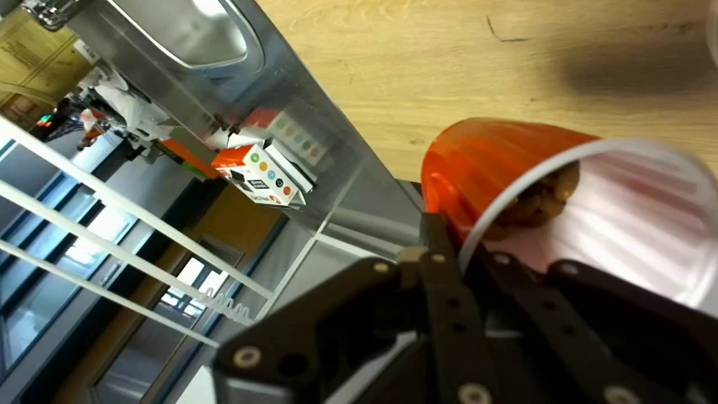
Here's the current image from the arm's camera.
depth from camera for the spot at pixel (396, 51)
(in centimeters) about 45.1cm
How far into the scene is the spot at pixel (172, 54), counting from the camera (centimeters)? about 81.0cm
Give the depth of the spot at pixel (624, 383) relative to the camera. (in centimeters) about 7.1cm
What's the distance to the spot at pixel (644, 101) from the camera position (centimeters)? about 34.4cm
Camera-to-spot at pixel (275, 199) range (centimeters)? about 110.1cm
